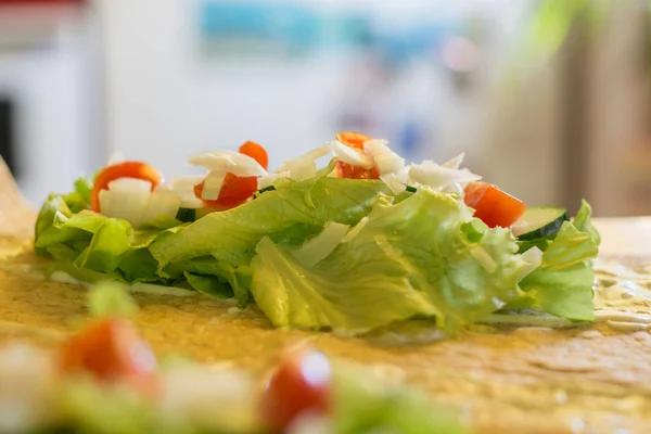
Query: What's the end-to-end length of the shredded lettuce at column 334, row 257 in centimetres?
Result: About 17.8 centimetres.
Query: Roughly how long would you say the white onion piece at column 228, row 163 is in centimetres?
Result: About 2.7 centimetres.
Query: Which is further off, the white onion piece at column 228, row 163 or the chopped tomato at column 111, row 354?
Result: The white onion piece.
